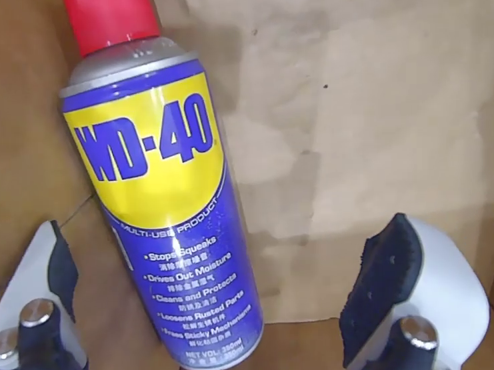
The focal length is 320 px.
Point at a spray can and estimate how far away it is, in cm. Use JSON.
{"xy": [137, 106], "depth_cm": 11.5}
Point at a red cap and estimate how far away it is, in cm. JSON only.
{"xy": [107, 3], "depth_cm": 11.6}
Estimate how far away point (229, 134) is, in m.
0.178
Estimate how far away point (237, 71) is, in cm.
16.2
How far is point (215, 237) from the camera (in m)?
0.146
